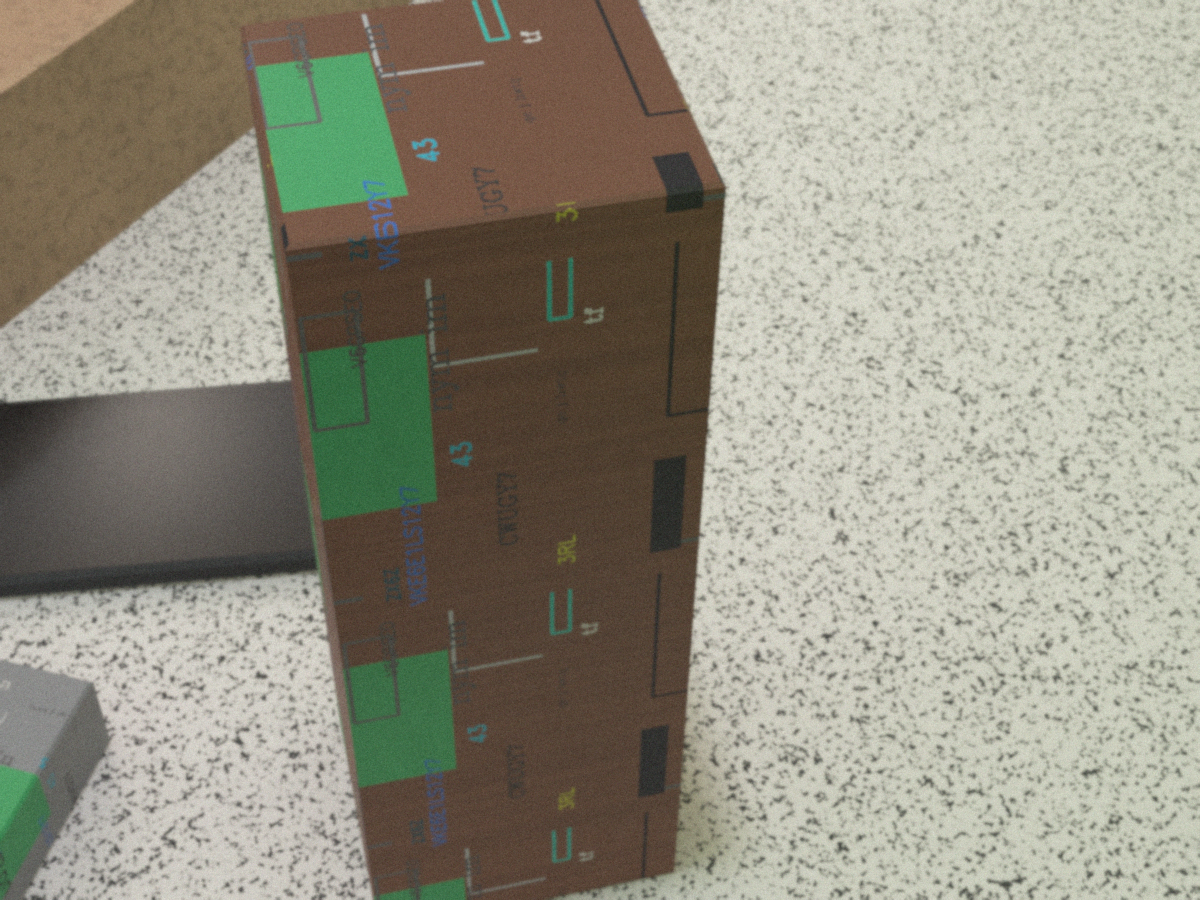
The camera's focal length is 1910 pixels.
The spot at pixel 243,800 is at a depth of 475mm.
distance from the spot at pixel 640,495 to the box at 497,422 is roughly 37mm
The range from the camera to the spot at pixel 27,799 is 446mm.
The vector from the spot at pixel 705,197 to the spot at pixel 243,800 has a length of 233mm.
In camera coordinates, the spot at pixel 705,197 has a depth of 312mm.
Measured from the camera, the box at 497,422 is 337mm away.
